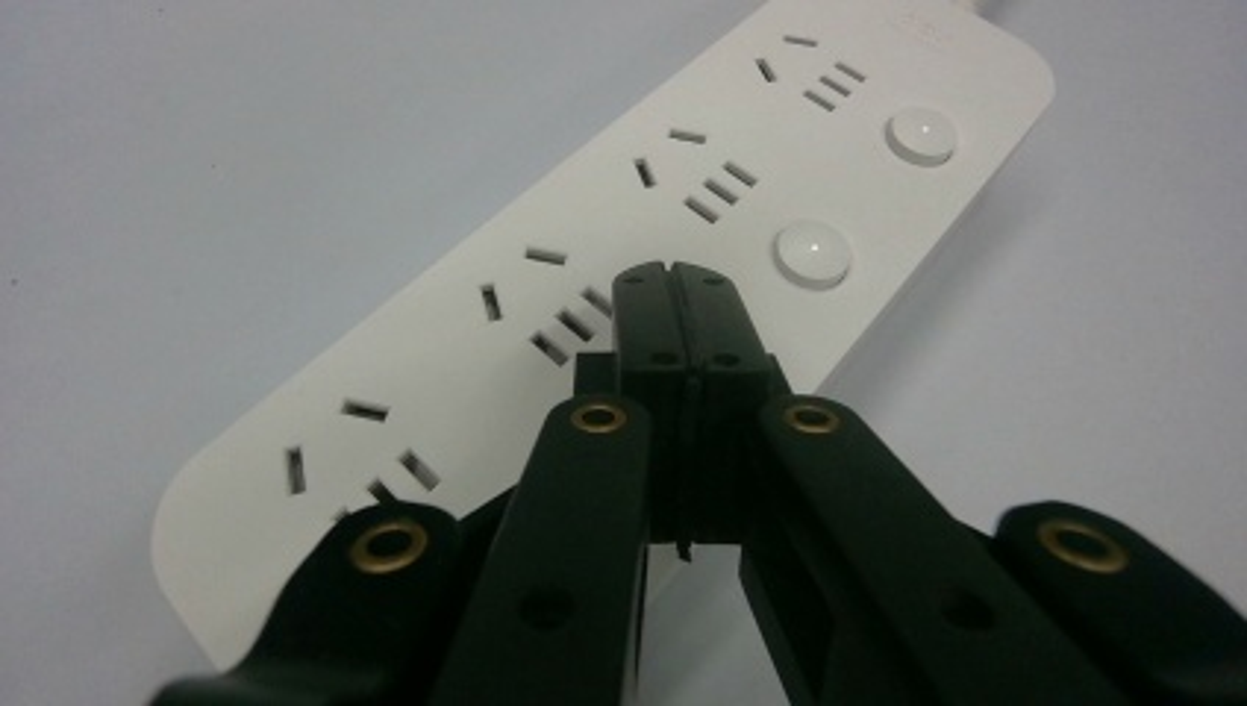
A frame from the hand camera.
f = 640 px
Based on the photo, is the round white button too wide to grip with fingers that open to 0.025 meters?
No.
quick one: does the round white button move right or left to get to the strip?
Left.
